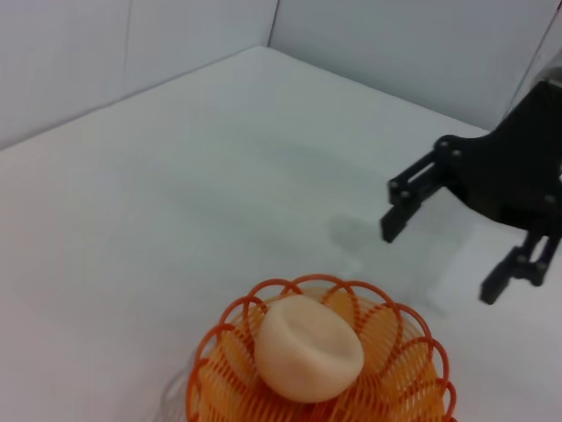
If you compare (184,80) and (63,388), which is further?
(184,80)

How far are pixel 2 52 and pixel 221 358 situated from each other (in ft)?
1.017

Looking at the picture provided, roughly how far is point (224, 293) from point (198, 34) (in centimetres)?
41.5

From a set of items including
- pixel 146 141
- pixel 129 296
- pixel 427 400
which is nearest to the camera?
pixel 427 400

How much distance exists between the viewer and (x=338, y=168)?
0.615 metres

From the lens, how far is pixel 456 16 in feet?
2.662

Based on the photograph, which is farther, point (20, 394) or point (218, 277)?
point (218, 277)

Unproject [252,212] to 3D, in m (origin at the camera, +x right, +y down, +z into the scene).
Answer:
(-0.026, 0.002, 0.497)

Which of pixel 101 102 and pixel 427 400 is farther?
pixel 101 102

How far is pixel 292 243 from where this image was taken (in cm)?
47.4

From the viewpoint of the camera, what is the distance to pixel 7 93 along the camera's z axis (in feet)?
1.501

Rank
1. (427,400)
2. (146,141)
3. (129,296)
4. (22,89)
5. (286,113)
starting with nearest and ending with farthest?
(427,400), (129,296), (22,89), (146,141), (286,113)

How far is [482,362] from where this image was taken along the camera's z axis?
1.361ft

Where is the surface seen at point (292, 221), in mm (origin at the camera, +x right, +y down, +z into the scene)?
(10, 9, 503)

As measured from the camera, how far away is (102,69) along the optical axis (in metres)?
0.557

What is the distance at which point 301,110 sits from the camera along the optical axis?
72.6 cm

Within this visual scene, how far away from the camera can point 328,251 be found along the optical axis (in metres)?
0.480

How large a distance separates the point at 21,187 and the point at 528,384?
0.410m

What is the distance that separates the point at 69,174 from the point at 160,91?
0.221m

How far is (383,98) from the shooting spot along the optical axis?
84.9 centimetres

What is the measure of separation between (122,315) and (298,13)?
66.7cm

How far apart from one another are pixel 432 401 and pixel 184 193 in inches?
11.19

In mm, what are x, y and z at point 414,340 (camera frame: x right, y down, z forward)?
(77, 75, 323)
